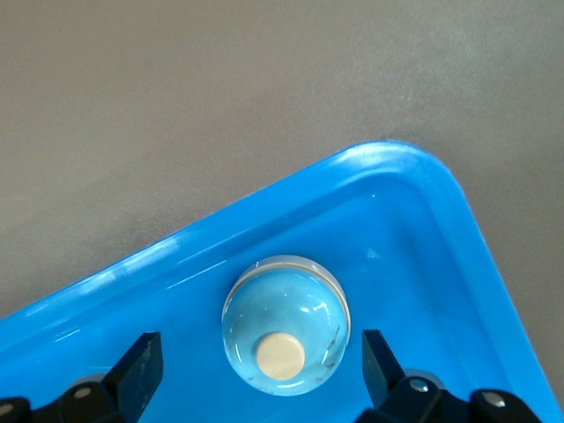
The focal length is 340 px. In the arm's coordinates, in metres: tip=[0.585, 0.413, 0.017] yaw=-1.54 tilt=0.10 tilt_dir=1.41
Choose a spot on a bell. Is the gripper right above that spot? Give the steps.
Bell: at (285, 325)
Going straight down, the gripper lands at: (261, 337)
Error right in the picture: about 0.013 m
Error up in the picture: about 0.015 m
Picture right, in the arm's axes = (cos(yaw), sin(yaw)) = (cos(-1.54), sin(-1.54)) = (0.031, -1.000)
Picture up, in the arm's axes = (-sin(yaw), cos(yaw)) = (1.000, 0.031)
Move = error right * picture right + error up * picture up = 0.013 * (0.031, -1.000) + 0.015 * (1.000, 0.031) = (0.015, -0.013) m
Target = tip + move = (0.585, 0.413) + (0.015, -0.013) = (0.600, 0.400) m
Distance to move = sqrt(0.015^2 + (-0.013)^2) = 0.01985 m
Lined up (within 0.02 m)? 0.01985 < 0.02, so yes
